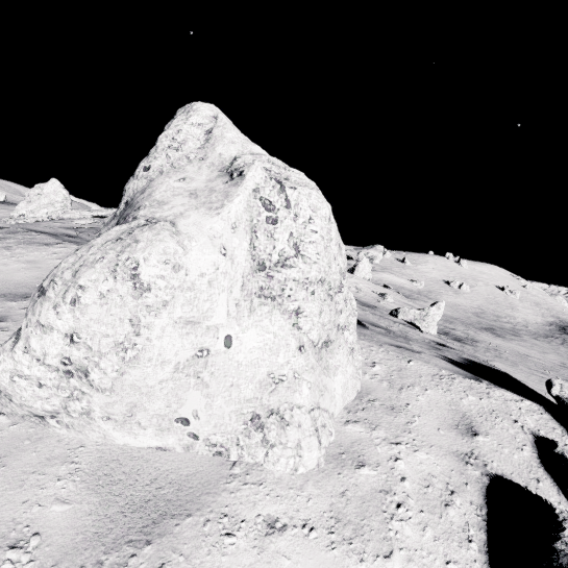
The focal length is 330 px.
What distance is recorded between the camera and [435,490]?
2396 millimetres

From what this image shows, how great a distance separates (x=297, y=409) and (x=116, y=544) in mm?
1208

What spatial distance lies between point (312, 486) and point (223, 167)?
251 centimetres

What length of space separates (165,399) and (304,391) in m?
0.94

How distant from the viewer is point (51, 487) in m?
1.95

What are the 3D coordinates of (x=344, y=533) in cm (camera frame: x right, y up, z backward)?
(37, -150, -202)

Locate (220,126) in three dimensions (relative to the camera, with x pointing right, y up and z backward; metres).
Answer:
(-0.59, 1.48, -3.14)

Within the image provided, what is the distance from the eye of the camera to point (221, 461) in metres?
2.28

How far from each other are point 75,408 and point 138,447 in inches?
19.8

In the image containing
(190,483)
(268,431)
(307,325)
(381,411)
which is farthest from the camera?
(381,411)

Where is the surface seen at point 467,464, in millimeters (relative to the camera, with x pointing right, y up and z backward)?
(1496, -1465, -2656)

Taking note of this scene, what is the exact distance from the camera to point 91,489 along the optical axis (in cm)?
197

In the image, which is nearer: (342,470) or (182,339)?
(182,339)

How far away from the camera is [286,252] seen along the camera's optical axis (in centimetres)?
244

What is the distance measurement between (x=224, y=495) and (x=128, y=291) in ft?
4.41

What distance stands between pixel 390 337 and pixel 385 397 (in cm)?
301

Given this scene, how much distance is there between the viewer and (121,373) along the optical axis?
191cm

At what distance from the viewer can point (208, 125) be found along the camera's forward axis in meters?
3.18

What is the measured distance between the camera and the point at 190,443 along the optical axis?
228 cm

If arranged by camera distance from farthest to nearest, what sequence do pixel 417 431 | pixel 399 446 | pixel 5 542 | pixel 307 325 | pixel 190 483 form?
pixel 417 431 > pixel 399 446 > pixel 307 325 > pixel 190 483 > pixel 5 542

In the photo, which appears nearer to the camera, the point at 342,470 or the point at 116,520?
the point at 116,520

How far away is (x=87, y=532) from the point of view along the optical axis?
1.76m

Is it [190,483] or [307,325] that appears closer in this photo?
[190,483]
